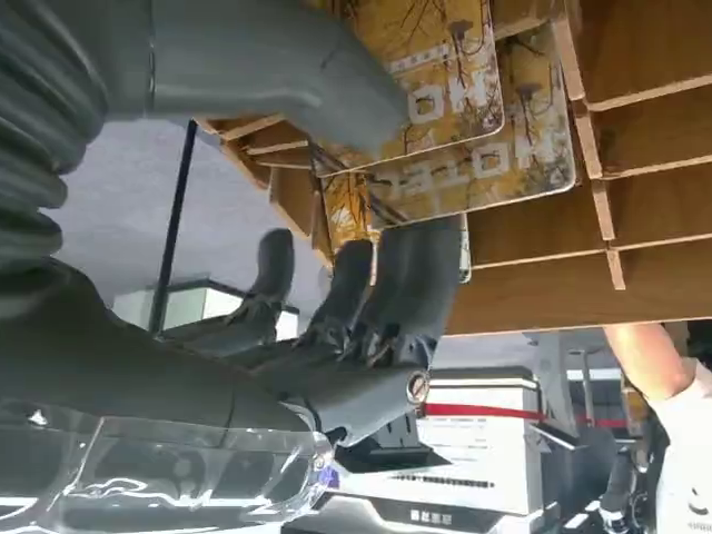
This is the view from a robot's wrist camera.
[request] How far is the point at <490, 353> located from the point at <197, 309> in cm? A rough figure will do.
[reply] Around 324 cm.
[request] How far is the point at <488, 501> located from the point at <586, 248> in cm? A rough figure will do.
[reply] Around 564 cm.
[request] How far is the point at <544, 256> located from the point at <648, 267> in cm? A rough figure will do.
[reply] Around 4 cm.
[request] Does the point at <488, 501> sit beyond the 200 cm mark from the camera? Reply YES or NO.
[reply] YES.
